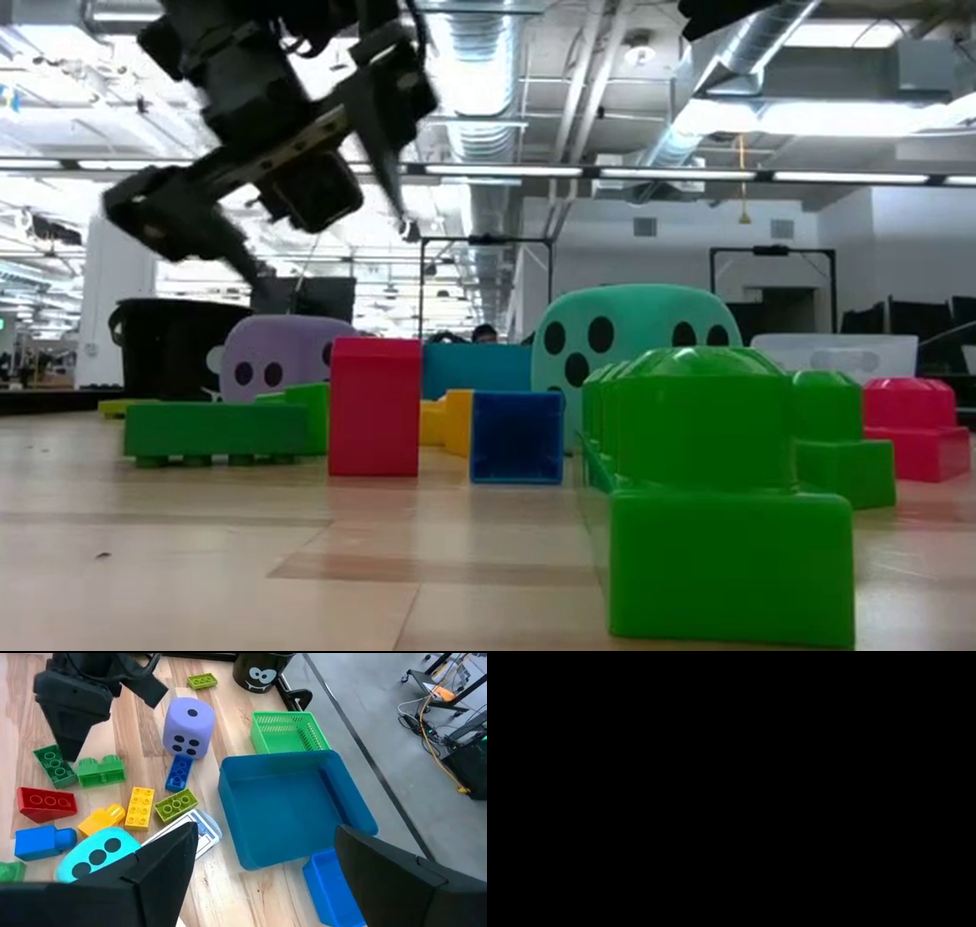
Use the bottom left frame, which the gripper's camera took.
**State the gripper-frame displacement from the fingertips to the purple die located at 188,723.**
left by 10.2 centimetres, up by 1.7 centimetres, forward by 31.7 centimetres

